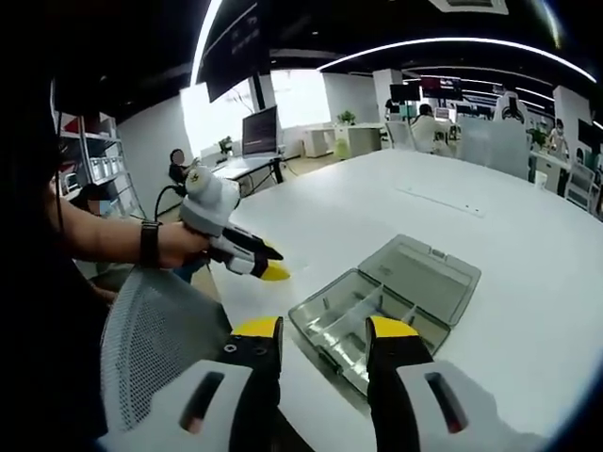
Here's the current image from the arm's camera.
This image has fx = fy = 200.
1. Depth-wise, which is further back, the spot at x=398, y=110 or the spot at x=194, y=254?
The spot at x=398, y=110.
2. In this photo, does the spot at x=158, y=320 lie less than 0.3 feet from the point the shot was taken from?
No.
3. Measure the spot at x=197, y=130 to the spot at x=194, y=254, straight line. Round it.
Approx. 15 feet.
4. Of the spot at x=311, y=104 and the spot at x=184, y=137, which is a longer way from the camera?
The spot at x=311, y=104.
5. Depth to the spot at x=197, y=130, please. Round it.
Approx. 11 feet.
6. What depth does the camera see the spot at x=348, y=198 at? Round it.
Approx. 2 feet.
